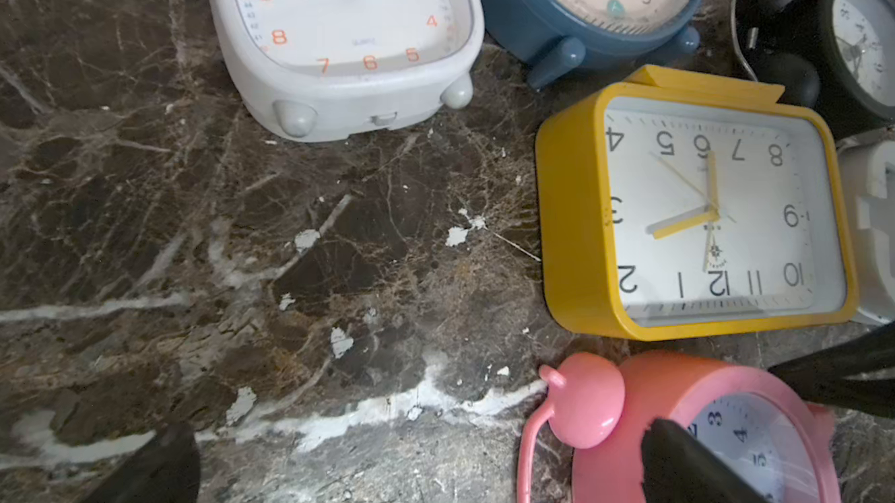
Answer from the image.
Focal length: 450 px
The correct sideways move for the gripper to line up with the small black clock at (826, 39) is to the right.
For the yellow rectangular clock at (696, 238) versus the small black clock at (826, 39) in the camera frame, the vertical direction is down.
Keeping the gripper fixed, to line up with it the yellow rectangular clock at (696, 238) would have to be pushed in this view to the left.
